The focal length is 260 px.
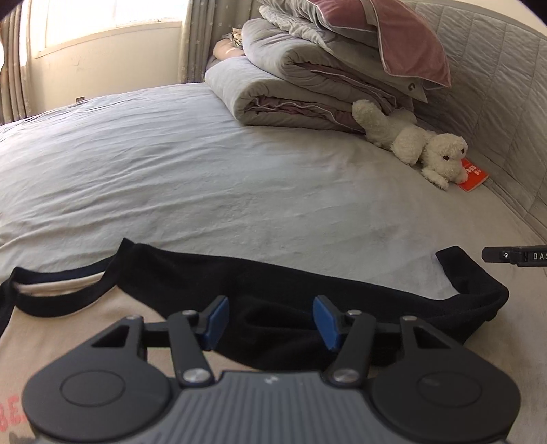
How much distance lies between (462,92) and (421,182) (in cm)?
49.6

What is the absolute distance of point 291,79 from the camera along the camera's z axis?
52.5 centimetres

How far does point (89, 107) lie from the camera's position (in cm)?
73.6

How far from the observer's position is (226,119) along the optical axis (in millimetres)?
610

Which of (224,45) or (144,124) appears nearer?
(144,124)

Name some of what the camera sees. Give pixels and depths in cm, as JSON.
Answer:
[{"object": "bed", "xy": [239, 171], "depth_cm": 39.9}, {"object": "neckline", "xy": [62, 283], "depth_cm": 19.0}, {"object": "shirt", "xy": [68, 328], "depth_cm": 16.2}]

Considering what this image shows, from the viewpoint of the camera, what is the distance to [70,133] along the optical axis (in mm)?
516

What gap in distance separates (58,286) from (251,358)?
0.203 m

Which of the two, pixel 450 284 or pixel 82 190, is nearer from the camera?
pixel 450 284

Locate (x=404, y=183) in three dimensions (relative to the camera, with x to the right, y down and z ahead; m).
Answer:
(0.264, -0.116, 0.450)

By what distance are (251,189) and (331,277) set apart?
0.179 m

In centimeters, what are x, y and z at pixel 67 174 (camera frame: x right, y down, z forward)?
(-38.2, -12.5, 35.2)

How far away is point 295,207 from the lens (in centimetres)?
34.3

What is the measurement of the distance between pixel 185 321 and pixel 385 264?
258 millimetres

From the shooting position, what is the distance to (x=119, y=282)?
0.207 metres

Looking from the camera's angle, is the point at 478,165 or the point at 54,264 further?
the point at 478,165

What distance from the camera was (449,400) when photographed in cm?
4.2

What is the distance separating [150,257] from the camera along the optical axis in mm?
231
